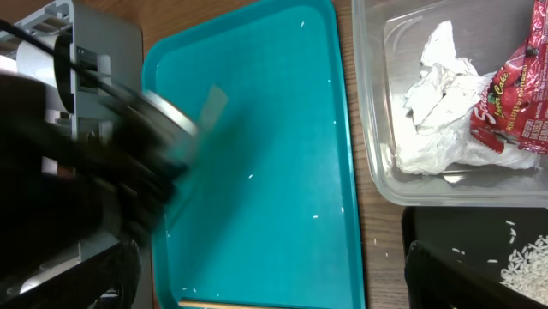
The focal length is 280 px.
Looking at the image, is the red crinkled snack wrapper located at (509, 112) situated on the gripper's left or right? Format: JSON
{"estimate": "right"}
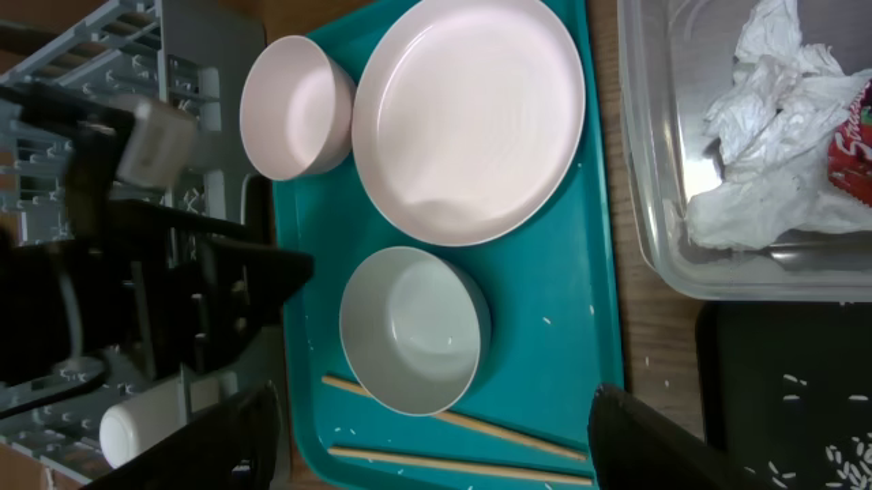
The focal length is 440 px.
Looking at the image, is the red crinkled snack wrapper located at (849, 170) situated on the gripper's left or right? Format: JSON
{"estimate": "right"}
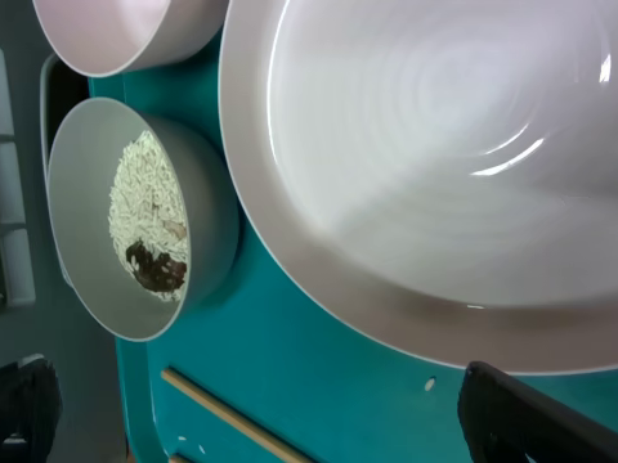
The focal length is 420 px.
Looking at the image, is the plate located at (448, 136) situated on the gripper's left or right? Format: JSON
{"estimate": "right"}
